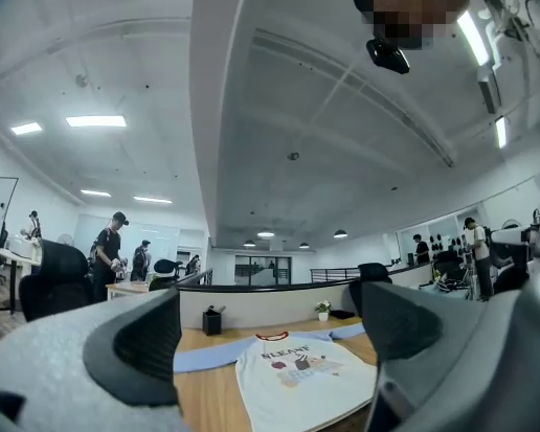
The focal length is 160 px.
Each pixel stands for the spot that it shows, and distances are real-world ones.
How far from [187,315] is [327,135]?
3.396 meters

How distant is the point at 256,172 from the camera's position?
3895 mm

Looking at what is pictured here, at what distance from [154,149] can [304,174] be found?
3799 millimetres

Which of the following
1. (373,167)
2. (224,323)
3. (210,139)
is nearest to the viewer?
(224,323)

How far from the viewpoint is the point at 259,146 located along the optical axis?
3131mm

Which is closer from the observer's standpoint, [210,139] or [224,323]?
[224,323]

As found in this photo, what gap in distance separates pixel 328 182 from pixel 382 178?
1.680 metres

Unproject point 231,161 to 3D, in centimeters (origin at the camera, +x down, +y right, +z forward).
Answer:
(-126.1, -88.8, 349.5)

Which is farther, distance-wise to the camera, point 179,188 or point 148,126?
point 179,188

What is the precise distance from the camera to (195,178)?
14.442 feet

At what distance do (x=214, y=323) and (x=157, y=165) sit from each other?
4.496 meters

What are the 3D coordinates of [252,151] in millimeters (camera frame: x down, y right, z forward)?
(-1398, -375, 3240)

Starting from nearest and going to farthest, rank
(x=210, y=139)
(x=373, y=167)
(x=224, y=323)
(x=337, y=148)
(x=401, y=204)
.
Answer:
(x=224, y=323) < (x=210, y=139) < (x=337, y=148) < (x=373, y=167) < (x=401, y=204)

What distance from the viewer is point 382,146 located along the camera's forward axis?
2.934 m

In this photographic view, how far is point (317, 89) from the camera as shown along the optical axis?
6.423 ft

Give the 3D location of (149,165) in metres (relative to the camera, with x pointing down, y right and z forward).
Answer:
(-1.374, -3.351, 3.658)

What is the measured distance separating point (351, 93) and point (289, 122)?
116.0 centimetres

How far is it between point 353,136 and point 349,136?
90mm

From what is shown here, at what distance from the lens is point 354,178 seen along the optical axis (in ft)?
13.499

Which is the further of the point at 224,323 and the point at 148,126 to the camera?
the point at 148,126

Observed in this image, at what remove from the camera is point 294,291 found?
110.3 cm

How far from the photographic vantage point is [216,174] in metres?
1.767

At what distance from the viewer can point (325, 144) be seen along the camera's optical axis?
3.047 metres
